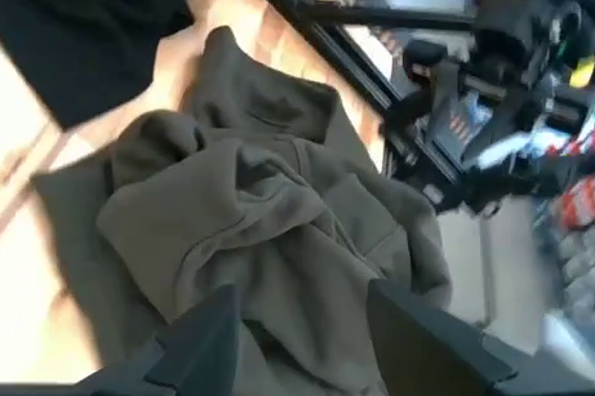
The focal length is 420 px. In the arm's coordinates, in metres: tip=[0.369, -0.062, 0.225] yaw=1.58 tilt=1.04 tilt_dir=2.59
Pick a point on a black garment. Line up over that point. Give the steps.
Black garment: pixel (78, 34)
Spot straight below the gripper: (39, 380)
Offset right in the picture: about -0.040 m, ignoring height (the point only appears right of the landing spot because of the viewpoint)
Offset up in the picture: about 0.266 m
Picture right, in the arm's axes = (cos(yaw), sin(yaw)) = (cos(1.58), sin(1.58)) = (-0.009, 1.000)
Picture up, in the arm's axes = (-sin(yaw), cos(yaw)) = (-1.000, -0.009)
Move = offset right * picture right + offset up * picture up = -0.040 * (-0.009, 1.000) + 0.266 * (-1.000, -0.009) = (-0.266, -0.042) m
Target = tip + move = (0.369, -0.062) + (-0.266, -0.042) = (0.103, -0.104) m
Length of the move = sqrt((-0.266)^2 + (-0.042)^2) = 0.269 m
Lined up before the move (within 0.02 m)? 0.269 >= 0.02, so no
